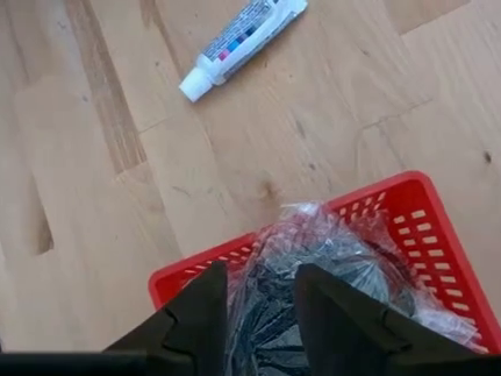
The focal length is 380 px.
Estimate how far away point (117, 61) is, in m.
0.287
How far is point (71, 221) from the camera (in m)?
0.288
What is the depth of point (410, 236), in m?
0.205
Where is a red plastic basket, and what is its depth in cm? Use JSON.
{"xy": [405, 193], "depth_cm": 18.9}
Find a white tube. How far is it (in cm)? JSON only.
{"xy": [233, 50], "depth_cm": 24.5}
